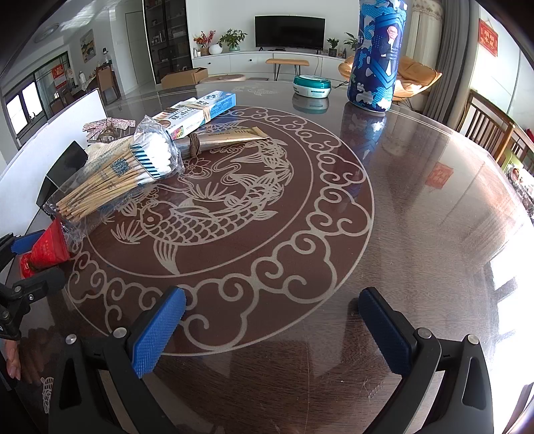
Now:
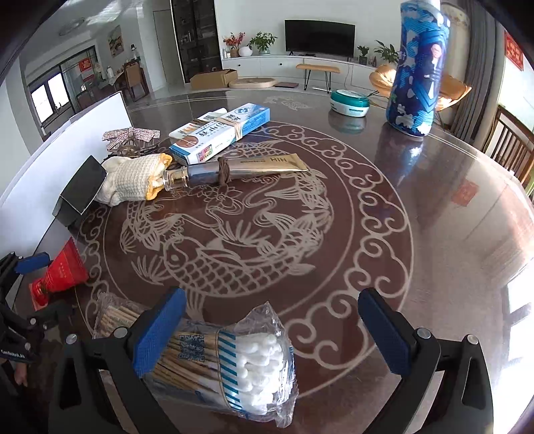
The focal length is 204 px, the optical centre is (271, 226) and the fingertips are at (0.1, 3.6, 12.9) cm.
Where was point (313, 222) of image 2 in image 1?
[274, 178]
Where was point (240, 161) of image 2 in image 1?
[208, 134]
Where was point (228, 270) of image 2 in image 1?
[198, 222]
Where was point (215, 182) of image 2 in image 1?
[187, 155]
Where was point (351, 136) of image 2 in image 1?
[314, 115]
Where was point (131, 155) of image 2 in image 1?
[109, 141]
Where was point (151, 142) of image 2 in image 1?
[127, 130]
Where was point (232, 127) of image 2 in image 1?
[201, 110]
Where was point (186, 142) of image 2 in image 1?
[160, 125]
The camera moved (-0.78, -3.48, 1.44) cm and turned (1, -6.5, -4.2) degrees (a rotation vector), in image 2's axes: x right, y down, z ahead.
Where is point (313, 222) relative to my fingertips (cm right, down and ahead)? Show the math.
Same point in image 1: (274, 178)
Lens distortion: small
Without the rotation = (274, 178) rotated by (-1, 6.5, 4.2) degrees = (301, 183)
Disparity in y = 183 - 222 = -39 px
Pixels from centre = 183 - 226 = -43 px
Depth = (focal length * move down - pixels from centre * move ahead) / disparity = (204 * (-3.48) - (-43) * 1.44) / (-39) = (-709.92 - (-61.92)) / (-39) = -648 / (-39) = 16.6 cm
Right of the camera = (x - centre x) * depth / focal length = (313 - 271) * 16.6 / 204 = 3.4 cm
Down from the camera = (y - centre y) * depth / focal length = (222 - 226) * 16.6 / 204 = -0.3 cm
Offset = (right, down, depth) - fingertips = (3.4, -0.3, 16.6) - (0.1, 3.6, 12.9) = (3.3, -3.9, 3.7) cm
Would the fingertips close on that exact spot? no
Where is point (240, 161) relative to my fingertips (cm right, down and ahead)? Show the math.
Same point in image 1: (208, 134)
Lens distortion: too large to triangulate
Depth ≈ 18.6 cm
Right of the camera ≈ -3.0 cm
Down from the camera ≈ -6.3 cm
Offset = (right, down, depth) - fingertips = (-3.0, -6.3, 18.6) - (0.1, 3.6, 12.9) = (-3.1, -9.9, 5.7) cm
Would the fingertips close on that exact spot? no
